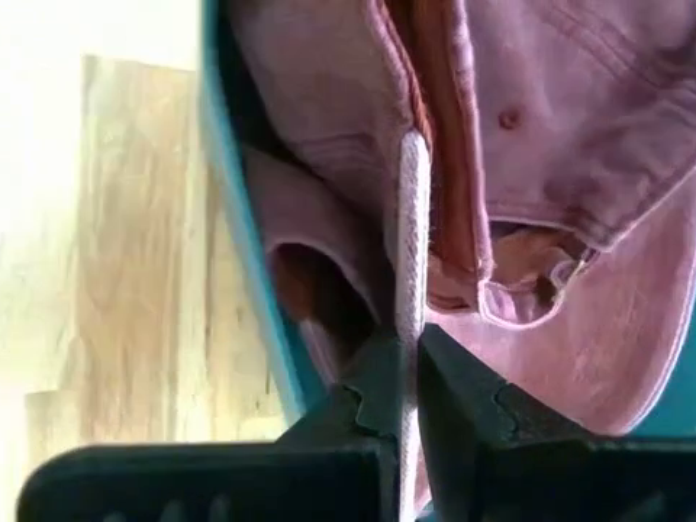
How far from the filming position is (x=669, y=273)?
173mm

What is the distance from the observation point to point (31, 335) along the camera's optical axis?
160 mm

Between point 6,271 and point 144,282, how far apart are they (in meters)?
0.041

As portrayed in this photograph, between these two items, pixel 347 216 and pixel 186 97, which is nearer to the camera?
pixel 347 216

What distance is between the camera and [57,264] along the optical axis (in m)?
0.163

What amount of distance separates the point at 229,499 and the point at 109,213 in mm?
158

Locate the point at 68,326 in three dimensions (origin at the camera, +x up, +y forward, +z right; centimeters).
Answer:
(-2.3, 16.5, -9.6)

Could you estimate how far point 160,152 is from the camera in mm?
177

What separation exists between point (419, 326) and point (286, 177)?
0.057 metres

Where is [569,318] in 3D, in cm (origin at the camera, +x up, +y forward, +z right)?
(-2.2, 17.7, 8.5)

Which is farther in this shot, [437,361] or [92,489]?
[437,361]

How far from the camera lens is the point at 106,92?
16.8cm

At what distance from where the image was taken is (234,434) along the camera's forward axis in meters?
0.191

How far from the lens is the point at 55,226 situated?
162mm

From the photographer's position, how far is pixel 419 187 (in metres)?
0.094

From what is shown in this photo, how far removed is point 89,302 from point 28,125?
0.203ft

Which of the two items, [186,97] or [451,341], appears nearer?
[451,341]
